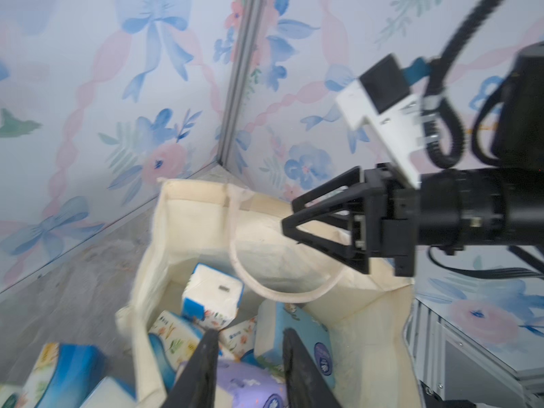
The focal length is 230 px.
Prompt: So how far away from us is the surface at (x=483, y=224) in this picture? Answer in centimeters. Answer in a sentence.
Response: The camera is separated from the surface at (x=483, y=224) by 17.5cm.

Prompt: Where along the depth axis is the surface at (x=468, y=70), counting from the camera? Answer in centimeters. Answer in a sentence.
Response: Along the camera's viewing axis, the surface at (x=468, y=70) is 42.0cm out.

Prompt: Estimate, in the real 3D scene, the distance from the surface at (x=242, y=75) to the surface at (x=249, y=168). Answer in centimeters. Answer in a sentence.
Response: From the surface at (x=242, y=75) to the surface at (x=249, y=168) it is 27.5cm.

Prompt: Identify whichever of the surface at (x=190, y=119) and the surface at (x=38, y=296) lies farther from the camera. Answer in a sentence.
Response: Out of the surface at (x=190, y=119) and the surface at (x=38, y=296), the one further from the camera is the surface at (x=190, y=119).

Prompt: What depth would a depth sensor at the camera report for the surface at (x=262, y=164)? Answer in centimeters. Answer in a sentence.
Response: The surface at (x=262, y=164) lies at roughly 75.5cm from the camera.

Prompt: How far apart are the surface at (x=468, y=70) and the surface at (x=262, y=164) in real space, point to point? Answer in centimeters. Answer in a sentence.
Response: The 3D distance between the surface at (x=468, y=70) and the surface at (x=262, y=164) comes to 50.1cm.

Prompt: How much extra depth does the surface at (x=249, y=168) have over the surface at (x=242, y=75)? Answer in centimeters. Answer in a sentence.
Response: Subtracting the depth of the surface at (x=242, y=75) from that of the surface at (x=249, y=168) gives 17.4cm.

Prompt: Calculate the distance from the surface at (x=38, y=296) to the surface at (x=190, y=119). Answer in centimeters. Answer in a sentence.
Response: Taking depth into account, the surface at (x=38, y=296) and the surface at (x=190, y=119) are 46.5cm apart.

